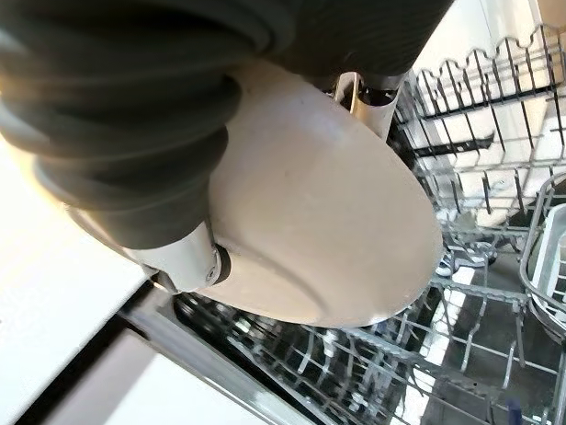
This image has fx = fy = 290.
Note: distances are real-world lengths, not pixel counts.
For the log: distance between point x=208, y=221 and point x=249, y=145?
The distance is about 0.029 m.

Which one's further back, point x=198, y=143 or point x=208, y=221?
Point x=208, y=221 is deeper.

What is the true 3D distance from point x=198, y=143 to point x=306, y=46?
About 0.041 m, straight-line.

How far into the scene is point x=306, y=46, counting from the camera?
Its depth is about 0.082 m.

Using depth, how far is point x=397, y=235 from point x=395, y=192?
It comes to 0.019 m.

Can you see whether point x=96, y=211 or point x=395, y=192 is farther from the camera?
Point x=395, y=192.

